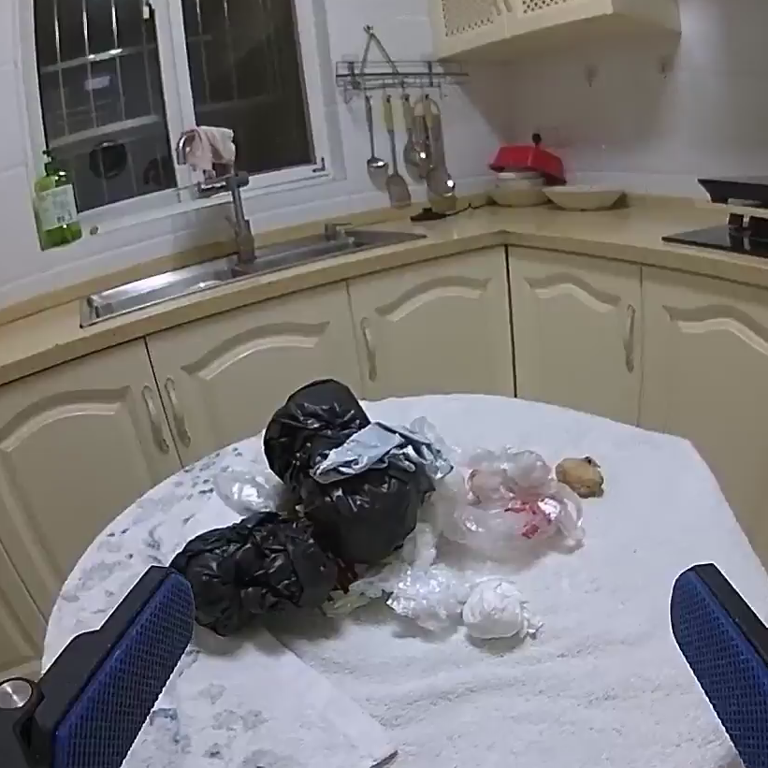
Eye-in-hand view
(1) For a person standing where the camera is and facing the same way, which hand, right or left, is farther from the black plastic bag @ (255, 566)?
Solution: right
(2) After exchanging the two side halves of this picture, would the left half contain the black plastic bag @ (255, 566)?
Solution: no
